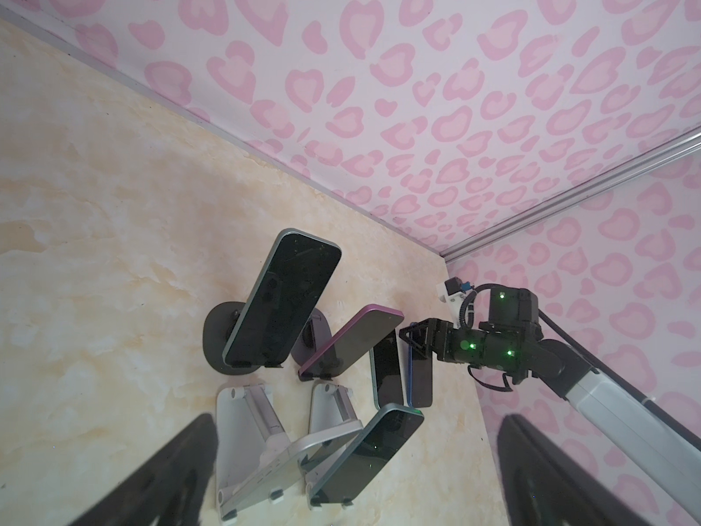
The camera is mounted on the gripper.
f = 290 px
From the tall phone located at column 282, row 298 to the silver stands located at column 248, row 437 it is 6.3 in.
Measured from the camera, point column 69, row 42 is 14.1 in away.
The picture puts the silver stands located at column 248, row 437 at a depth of 12.9 in.
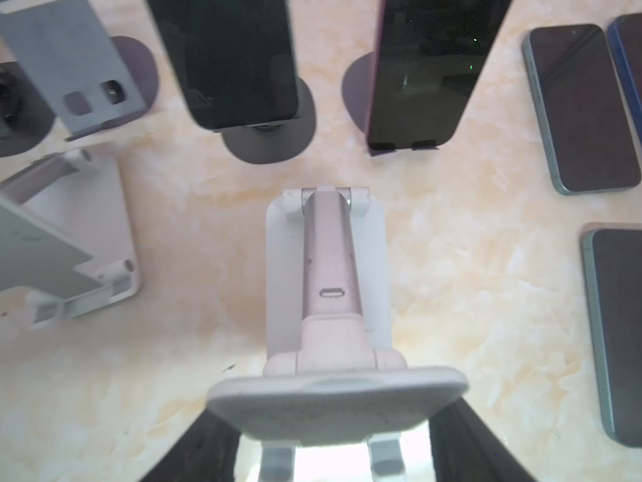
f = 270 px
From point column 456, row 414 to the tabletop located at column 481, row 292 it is 6.2 in.
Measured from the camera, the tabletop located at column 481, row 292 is 8.0 in away.
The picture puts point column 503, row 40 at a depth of 9.6 in.
